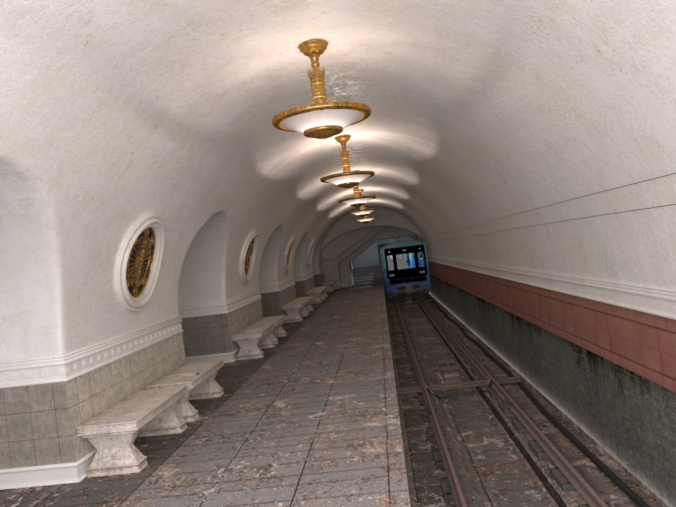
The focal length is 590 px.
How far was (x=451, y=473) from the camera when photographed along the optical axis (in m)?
6.80

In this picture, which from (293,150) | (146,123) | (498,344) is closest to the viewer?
(146,123)

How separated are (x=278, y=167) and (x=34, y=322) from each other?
247 inches

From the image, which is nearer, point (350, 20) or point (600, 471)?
point (350, 20)

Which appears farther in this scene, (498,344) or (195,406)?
(498,344)

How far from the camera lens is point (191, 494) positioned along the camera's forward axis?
495 cm

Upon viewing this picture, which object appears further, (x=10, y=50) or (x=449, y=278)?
(x=449, y=278)

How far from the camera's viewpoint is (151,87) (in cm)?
527

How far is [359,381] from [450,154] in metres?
4.32

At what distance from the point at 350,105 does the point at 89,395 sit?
155 inches

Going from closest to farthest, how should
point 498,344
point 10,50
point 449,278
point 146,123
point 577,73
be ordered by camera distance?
point 10,50 < point 577,73 < point 146,123 < point 498,344 < point 449,278

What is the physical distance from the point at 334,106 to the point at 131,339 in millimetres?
3829

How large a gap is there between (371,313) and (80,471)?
39.8 ft

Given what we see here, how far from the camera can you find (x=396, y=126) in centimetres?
976

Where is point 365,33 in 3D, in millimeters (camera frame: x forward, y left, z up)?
(5684, -266, 2137)

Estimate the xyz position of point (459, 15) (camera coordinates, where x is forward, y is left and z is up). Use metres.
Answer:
(4.86, -1.01, 1.98)

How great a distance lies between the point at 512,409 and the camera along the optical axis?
9328 millimetres

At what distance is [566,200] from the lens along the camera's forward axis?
6932 millimetres

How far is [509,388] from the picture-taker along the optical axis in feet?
36.1

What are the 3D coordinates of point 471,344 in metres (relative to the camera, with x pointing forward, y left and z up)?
(16.07, -3.67, -2.49)

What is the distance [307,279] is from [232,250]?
12.9 metres

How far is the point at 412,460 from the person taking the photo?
793cm

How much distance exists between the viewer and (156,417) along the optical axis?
696cm
